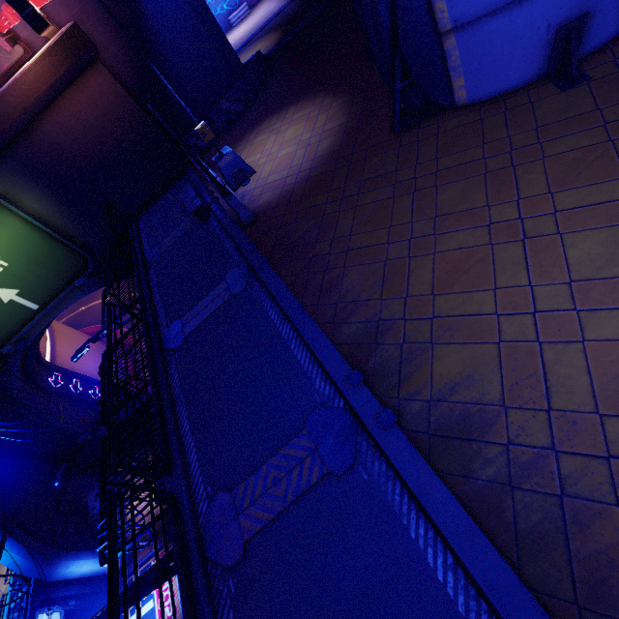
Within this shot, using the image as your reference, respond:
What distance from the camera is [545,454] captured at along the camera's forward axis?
3.46 metres

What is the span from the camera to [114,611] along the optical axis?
3.63m

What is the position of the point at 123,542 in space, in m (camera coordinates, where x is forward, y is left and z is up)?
(4.30, 2.58, -3.23)

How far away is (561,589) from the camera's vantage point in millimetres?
2926

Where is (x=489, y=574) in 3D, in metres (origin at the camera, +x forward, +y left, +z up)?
(3.17, -1.85, -2.72)

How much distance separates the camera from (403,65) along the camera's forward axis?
6.99 metres

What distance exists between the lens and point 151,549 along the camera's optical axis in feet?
66.4

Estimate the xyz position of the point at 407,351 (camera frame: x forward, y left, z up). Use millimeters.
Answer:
(4855, -1540, -660)

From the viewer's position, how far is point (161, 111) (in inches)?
623

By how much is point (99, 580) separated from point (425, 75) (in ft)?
101

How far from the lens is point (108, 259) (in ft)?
32.7

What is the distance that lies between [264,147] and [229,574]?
12312 mm

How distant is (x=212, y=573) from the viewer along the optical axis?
4.70 meters

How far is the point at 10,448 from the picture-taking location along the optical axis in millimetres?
19359

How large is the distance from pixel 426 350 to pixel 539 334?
144 cm

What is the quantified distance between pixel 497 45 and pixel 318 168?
4.63 m

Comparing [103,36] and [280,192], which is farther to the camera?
[103,36]

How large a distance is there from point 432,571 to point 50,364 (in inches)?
1097

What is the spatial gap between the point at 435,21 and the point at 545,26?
1904 millimetres

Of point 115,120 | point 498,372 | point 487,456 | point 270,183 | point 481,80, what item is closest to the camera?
point 487,456

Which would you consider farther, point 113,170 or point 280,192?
point 113,170

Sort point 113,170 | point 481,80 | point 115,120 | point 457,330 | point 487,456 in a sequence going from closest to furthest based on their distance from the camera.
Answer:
1. point 487,456
2. point 457,330
3. point 481,80
4. point 115,120
5. point 113,170

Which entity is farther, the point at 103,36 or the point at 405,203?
the point at 103,36
